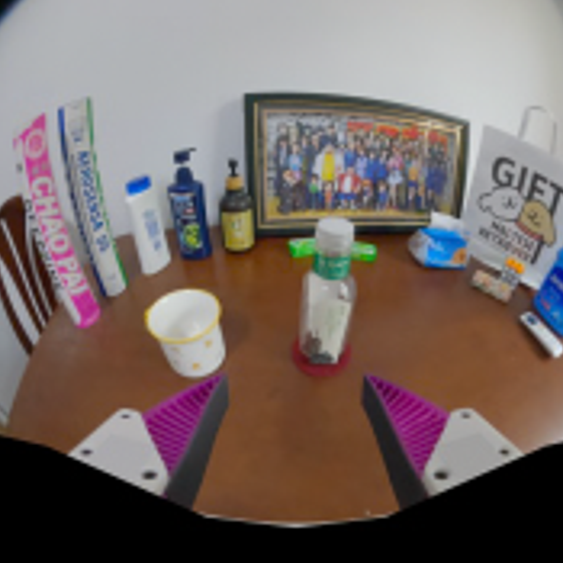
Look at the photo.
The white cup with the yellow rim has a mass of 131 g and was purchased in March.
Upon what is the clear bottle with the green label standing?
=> A round red base
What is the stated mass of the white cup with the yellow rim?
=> 131 g
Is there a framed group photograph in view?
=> Yes, a framed photograph of a large group of people stands at the back of the table.
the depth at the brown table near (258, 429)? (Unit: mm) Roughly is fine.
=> From the lens, the brown table near (258, 429) is about 308mm away.
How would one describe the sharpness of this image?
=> The image is somewhat soft and of low resolution, so small details are blurred.
